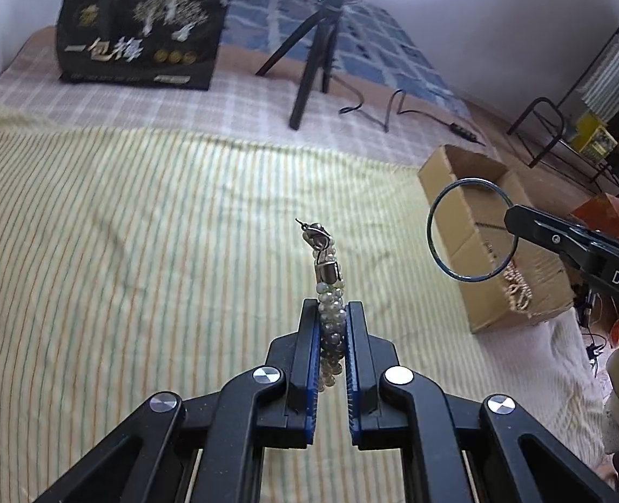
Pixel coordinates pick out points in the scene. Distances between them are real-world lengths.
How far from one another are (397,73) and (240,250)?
0.689 metres

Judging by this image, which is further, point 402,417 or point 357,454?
point 357,454

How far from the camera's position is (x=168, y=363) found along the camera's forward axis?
223 millimetres

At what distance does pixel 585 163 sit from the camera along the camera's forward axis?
2.060m

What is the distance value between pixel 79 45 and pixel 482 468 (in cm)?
50.9

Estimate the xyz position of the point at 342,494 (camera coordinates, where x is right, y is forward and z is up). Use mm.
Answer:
(22, 208, -190)

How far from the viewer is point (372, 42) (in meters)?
0.837

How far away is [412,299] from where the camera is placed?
1.092 ft

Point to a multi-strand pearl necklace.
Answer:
(329,296)

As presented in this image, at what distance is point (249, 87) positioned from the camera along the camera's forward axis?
44.4cm

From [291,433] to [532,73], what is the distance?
243.7 centimetres

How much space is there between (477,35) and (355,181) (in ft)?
5.817

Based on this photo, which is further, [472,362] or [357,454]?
[472,362]

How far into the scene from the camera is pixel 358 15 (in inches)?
38.99

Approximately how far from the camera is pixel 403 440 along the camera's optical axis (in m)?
0.063

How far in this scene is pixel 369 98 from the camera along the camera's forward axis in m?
0.555

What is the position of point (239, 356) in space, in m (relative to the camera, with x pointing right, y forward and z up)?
(-0.055, 0.246, -0.082)
